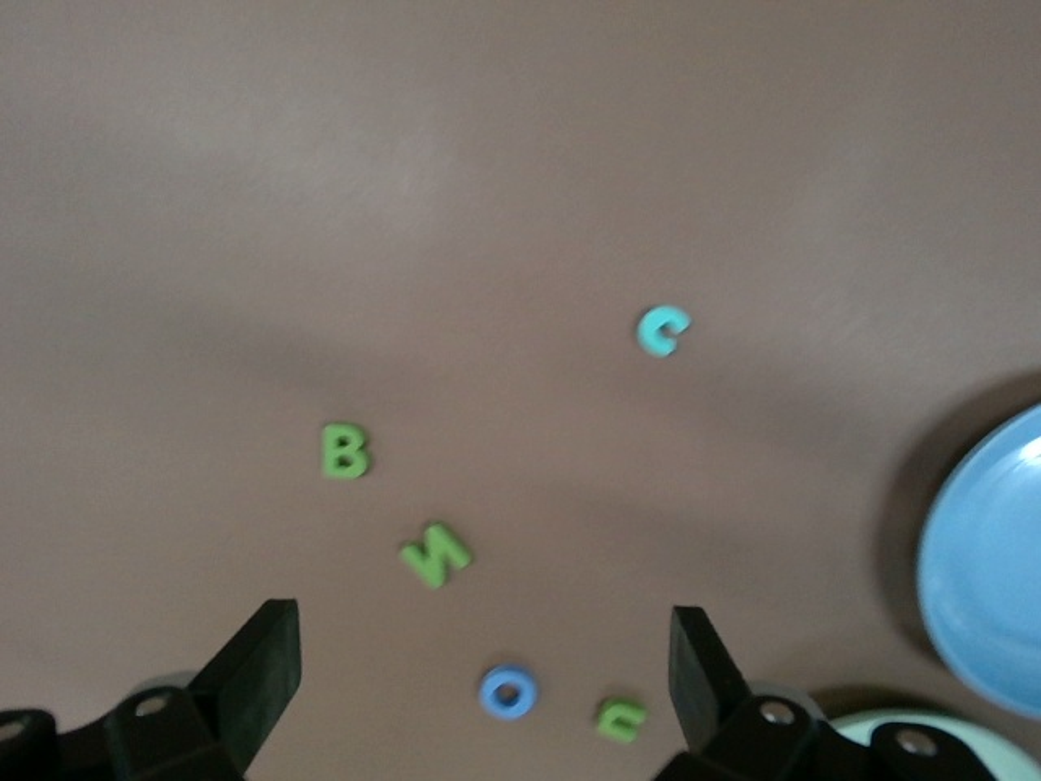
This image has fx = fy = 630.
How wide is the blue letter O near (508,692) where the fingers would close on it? About 1.4 inches, judging by the image.
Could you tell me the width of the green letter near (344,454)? 1.0 inches
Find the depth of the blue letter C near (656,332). The blue letter C near (656,332) sits about 13.6 inches away.
